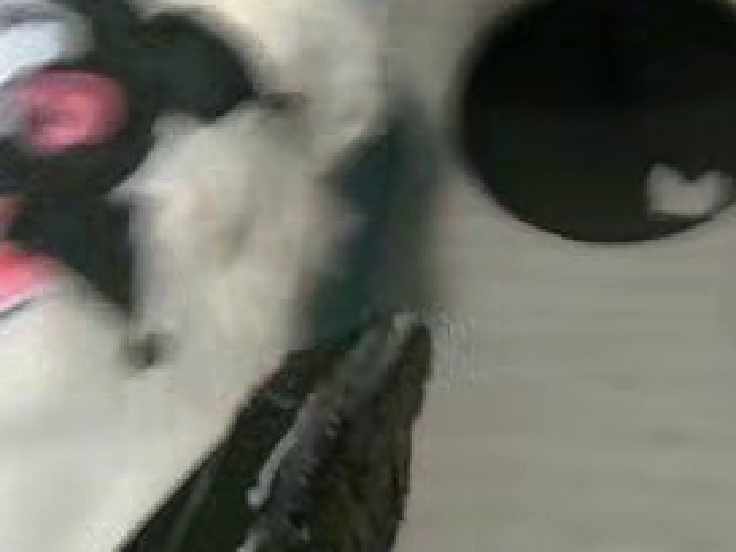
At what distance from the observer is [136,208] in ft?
1.683

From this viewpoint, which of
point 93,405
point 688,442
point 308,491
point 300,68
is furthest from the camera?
point 688,442

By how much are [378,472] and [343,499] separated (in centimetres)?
1.0

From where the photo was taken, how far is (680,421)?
0.871 meters

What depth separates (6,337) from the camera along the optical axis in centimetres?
47.0

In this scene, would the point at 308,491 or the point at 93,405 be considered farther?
the point at 93,405

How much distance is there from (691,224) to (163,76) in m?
0.548

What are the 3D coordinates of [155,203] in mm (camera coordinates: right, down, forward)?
(-93, -34, 519)

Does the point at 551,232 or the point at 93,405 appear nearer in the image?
the point at 93,405

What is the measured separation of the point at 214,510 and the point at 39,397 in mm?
398

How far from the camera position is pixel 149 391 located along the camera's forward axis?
48.7 cm

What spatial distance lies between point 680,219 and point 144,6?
54.5 cm

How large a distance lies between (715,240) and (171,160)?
56.4 cm

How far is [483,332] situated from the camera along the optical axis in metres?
0.948

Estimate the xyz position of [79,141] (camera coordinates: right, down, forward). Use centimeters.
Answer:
(-12.6, -6.1, 51.9)

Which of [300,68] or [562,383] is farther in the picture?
[562,383]

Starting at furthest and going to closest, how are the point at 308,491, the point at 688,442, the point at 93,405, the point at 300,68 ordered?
the point at 688,442, the point at 300,68, the point at 93,405, the point at 308,491

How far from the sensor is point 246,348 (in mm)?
531

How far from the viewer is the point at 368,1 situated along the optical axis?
64.0 cm

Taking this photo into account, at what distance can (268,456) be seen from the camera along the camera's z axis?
0.087 m

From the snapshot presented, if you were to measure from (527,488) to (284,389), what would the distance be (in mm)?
812

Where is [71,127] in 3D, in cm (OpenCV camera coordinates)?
(-13.1, -6.7, 52.1)

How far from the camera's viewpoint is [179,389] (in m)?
0.498
